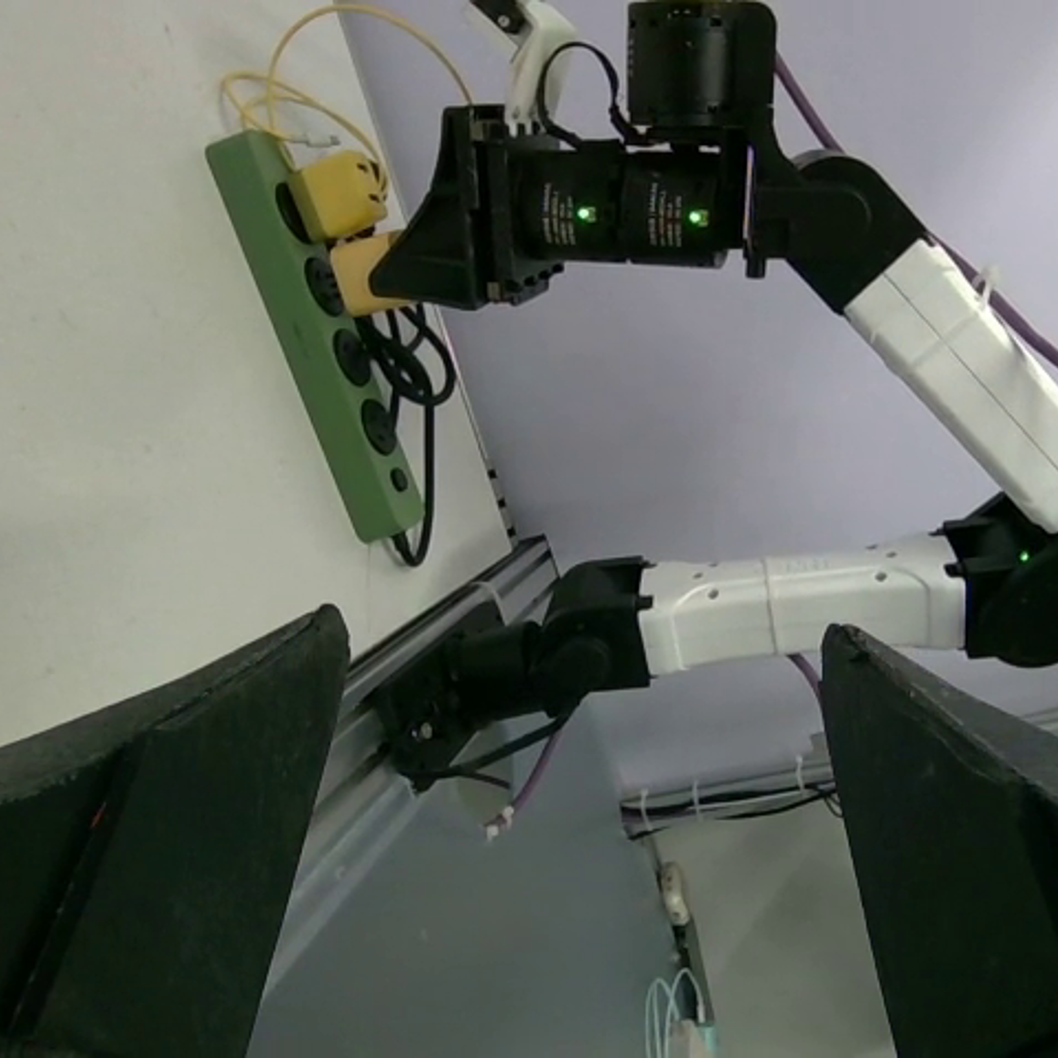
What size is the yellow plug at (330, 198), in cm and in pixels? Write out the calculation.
Actual size ~ 5.2 cm
Endpoints: (301, 210), (383, 178)
Size in pixels = sqrt((383 - 301)**2 + (210 - 178)**2) = 88 px
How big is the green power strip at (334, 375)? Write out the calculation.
Actual size ~ 24.3 cm
Endpoints: (239, 135), (396, 531)
Size in pixels = sqrt((396 - 239)**2 + (531 - 135)**2) = 426 px
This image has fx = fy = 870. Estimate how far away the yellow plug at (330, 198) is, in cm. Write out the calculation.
Depth = focal length * actual size / size in pixels = 870 * 5.2 / 88 = 51.4 cm
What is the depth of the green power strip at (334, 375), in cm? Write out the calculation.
Depth = focal length * actual size / size in pixels = 870 * 24.3 / 426 = 49.6 cm
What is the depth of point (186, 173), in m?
0.47
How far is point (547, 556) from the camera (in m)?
0.88
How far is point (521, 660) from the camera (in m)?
0.56
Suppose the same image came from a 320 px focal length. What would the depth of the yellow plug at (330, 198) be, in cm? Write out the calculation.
Depth = focal length * actual size / size in pixels = 320 * 5.2 / 88 = 18.9 cm
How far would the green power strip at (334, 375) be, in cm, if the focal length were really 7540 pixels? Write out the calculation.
Depth = focal length * actual size / size in pixels = 7540 * 24.3 / 426 = 430.1 cm
